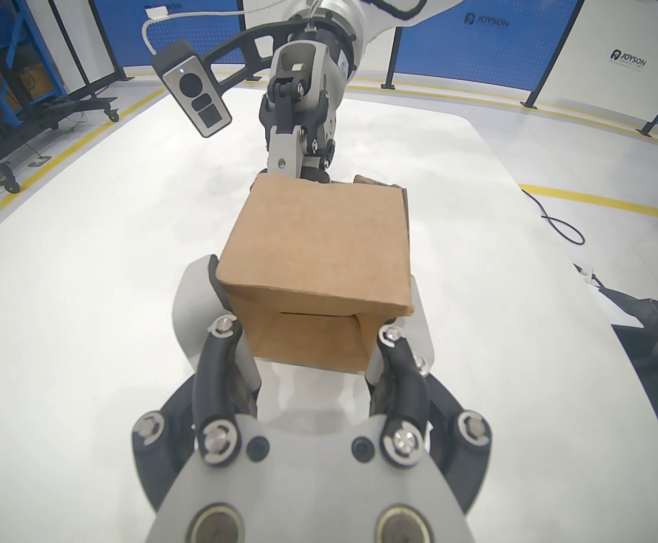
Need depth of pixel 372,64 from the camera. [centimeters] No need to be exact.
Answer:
237
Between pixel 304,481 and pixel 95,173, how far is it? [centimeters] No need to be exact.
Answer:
39
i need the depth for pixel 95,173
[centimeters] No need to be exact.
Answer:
28
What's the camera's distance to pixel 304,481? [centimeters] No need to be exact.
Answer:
5
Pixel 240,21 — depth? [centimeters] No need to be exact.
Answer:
212
